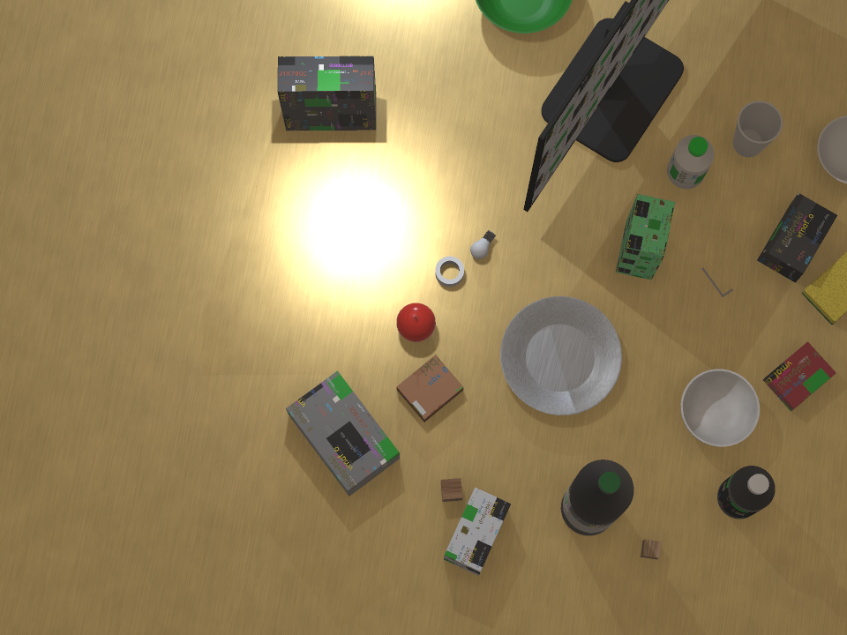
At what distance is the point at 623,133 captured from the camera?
9.288 feet

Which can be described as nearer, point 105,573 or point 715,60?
point 105,573

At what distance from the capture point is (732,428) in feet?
8.918

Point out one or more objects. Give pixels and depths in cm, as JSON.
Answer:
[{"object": "box", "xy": [797, 237], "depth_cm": 273.6}]

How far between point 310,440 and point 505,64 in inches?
28.84

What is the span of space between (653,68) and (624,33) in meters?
0.355

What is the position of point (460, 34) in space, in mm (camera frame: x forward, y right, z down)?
(2881, 63, -483)

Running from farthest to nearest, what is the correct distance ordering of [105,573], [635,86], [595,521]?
[635,86] > [105,573] > [595,521]

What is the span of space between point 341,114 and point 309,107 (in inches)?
2.38

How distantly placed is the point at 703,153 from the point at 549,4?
0.404 metres

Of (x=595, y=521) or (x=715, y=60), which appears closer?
(x=595, y=521)

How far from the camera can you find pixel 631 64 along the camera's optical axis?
285.9 centimetres

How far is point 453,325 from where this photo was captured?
276.4 cm

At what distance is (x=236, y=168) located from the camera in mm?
2825

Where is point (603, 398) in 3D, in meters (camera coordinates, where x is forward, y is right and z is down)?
(2.713, 0.290, 0.130)

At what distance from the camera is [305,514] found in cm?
269.2

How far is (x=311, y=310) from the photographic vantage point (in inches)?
109.01

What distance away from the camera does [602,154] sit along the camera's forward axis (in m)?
2.824
